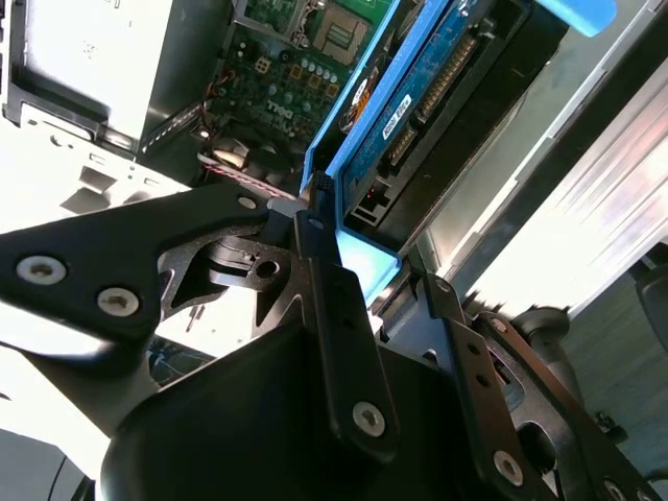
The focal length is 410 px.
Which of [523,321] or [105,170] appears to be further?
[523,321]

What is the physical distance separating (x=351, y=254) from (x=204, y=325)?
49.5 centimetres

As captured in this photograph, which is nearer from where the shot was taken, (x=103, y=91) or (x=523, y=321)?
(x=103, y=91)

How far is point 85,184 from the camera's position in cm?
42.3

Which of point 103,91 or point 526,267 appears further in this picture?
point 526,267

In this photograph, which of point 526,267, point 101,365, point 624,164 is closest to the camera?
point 101,365

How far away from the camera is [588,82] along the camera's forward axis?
0.775 ft

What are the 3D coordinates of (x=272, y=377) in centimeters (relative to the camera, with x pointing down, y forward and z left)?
(2.3, 7.3, 1.0)

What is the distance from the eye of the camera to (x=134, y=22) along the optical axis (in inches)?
9.45

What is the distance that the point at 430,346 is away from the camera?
0.341 ft

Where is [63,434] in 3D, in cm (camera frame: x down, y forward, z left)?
(3.0, 6.5, 4.3)

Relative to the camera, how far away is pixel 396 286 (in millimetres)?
142

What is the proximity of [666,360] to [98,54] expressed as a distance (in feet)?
6.970

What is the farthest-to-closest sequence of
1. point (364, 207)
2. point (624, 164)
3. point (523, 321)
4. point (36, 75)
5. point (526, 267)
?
point (523, 321) > point (526, 267) > point (624, 164) > point (36, 75) > point (364, 207)

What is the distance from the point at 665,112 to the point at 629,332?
151.6cm

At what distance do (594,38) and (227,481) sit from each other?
12.60 inches

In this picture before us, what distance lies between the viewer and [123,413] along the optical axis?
0.205 ft

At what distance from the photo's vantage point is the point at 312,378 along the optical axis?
7.3cm

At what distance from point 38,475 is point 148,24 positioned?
1.310 m

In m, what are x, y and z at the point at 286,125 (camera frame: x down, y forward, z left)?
(-0.121, 0.407, 0.045)

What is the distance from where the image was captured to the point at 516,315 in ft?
1.783

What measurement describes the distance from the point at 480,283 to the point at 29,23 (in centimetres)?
49.3

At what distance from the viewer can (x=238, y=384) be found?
2.69 inches
